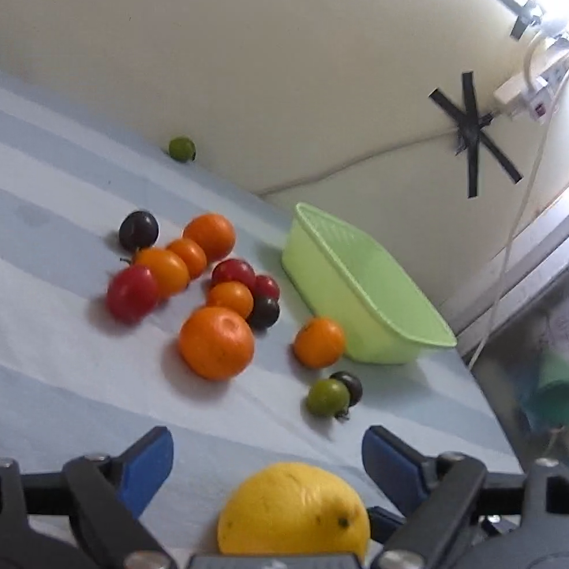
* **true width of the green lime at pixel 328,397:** 2.8 centimetres
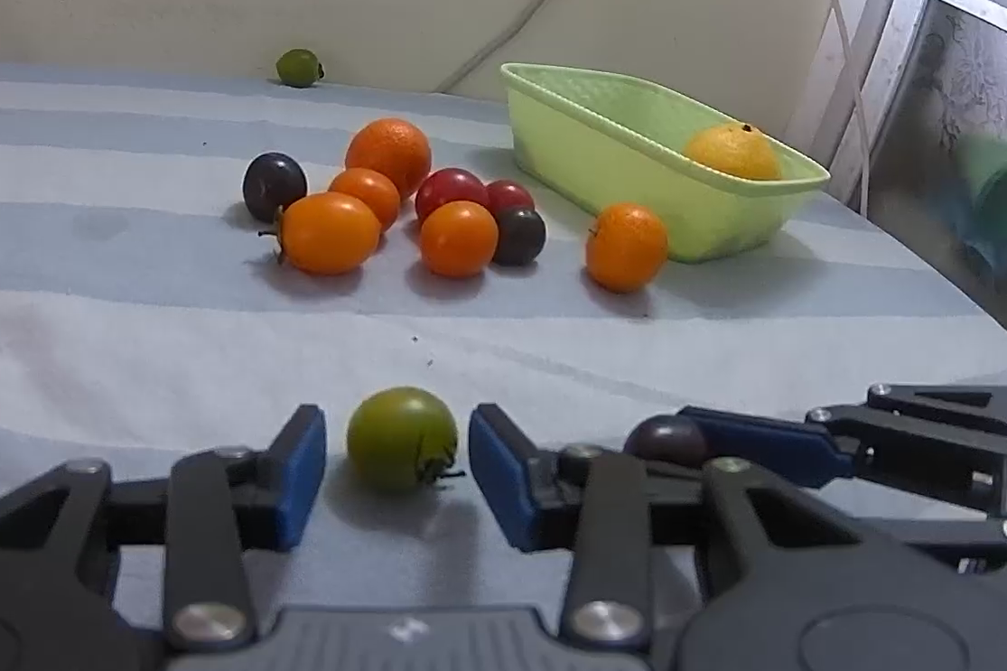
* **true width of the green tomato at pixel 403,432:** 2.6 centimetres
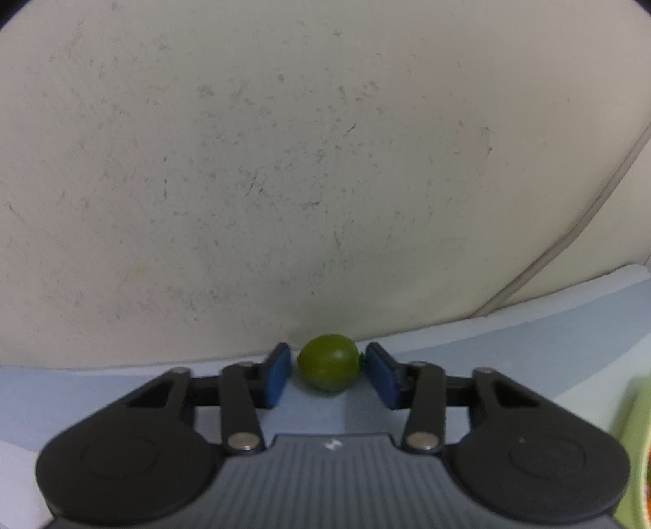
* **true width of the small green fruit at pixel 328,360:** 2.8 centimetres
